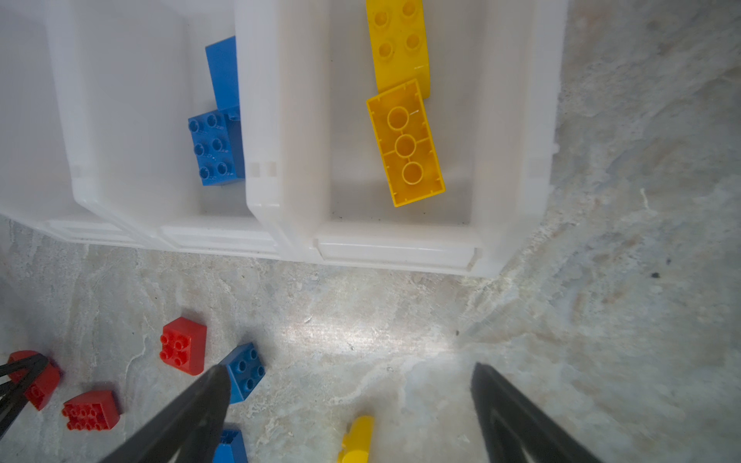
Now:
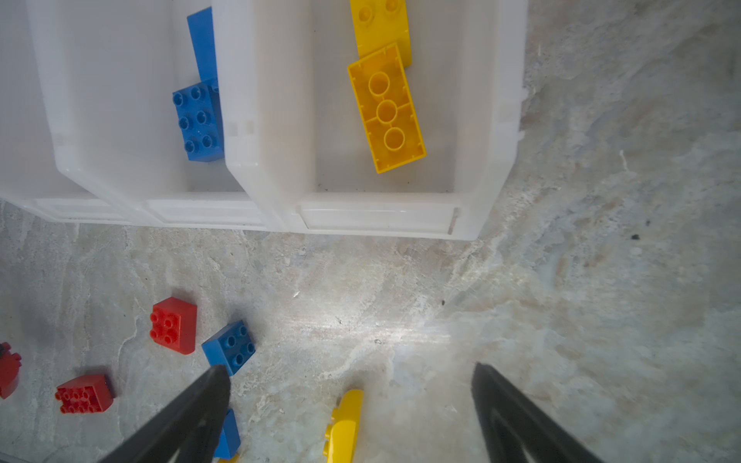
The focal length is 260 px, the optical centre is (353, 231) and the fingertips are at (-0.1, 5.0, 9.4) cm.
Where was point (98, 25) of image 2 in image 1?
[117, 56]
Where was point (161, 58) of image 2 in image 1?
[177, 83]
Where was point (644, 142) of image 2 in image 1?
[666, 182]
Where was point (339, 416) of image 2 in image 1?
[351, 445]
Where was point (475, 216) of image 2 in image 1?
[497, 259]
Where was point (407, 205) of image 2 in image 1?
[426, 243]
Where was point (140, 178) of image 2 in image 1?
[154, 205]
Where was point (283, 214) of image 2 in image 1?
[300, 247]
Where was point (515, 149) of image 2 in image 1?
[545, 202]
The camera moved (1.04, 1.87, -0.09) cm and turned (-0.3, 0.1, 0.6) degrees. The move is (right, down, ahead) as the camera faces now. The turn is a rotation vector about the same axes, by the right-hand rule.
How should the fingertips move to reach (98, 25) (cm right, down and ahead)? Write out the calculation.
In image 1: (117, 56)
Lens distortion: small
With the camera's turn undone = (117, 56) rotated by (0.3, -0.1, -0.6) degrees = (113, 56)
Disparity in y = 56 - 25 = 31 px
Pixels from centre = 56 - 231 = -175 px
Depth = (focal length · move down - pixels from centre · move ahead) / disparity = (260 · 1.87 - (-175) · (-0.09)) / 31 = (486.2 - 15.75) / 31 = 470.45 / 31 = 15.2 cm
Right of the camera ≈ -14.9 cm
Down from the camera ≈ -11.3 cm
From the fingertips = (right, down, depth) - fingertips = (-14.9, -11.3, 15.2) - (-0.1, 5.0, 9.4) = (-14.8, -16.3, 5.8) cm
Would the fingertips close on that exact spot? no
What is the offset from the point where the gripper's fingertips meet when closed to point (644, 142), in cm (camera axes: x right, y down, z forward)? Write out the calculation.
In image 1: (666, 182)
Lens distortion: small, but non-square pixels can throw off triangulation
Depth ≈ 15.1 cm
Right of the camera ≈ 17.0 cm
Down from the camera ≈ -4.8 cm
From the fingertips = (right, down, depth) - fingertips = (17.0, -4.8, 15.1) - (-0.1, 5.0, 9.4) = (17.1, -9.8, 5.7) cm
Would the fingertips close on that exact spot? no
